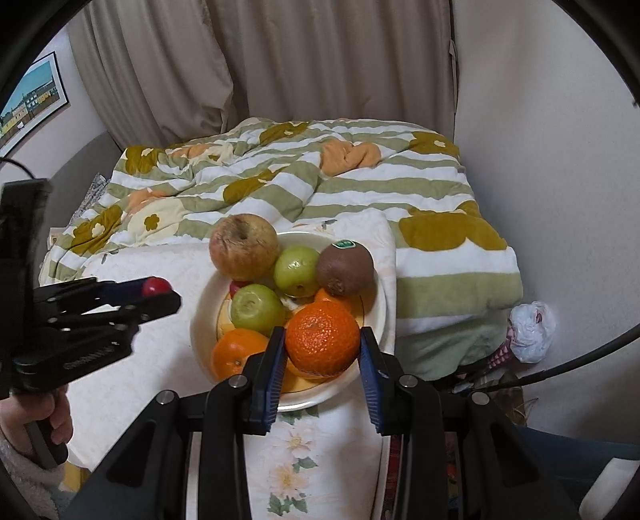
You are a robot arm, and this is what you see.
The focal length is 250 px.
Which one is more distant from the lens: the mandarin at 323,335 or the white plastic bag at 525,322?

white plastic bag

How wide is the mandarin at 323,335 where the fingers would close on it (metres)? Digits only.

0.033

